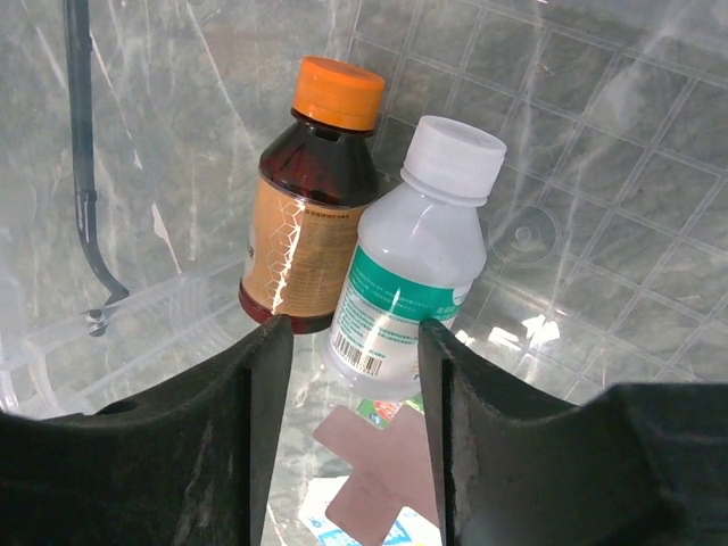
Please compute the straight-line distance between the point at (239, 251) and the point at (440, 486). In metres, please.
About 0.170 metres.
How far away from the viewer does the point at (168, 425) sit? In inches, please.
The camera is 2.4 inches from the point at (168, 425).
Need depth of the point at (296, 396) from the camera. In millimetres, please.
Estimated at 257 millimetres.
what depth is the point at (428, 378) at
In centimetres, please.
I'd estimate 12.0 centimetres.
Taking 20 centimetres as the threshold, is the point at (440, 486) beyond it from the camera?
No.
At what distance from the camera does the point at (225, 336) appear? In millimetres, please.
About 266 millimetres.
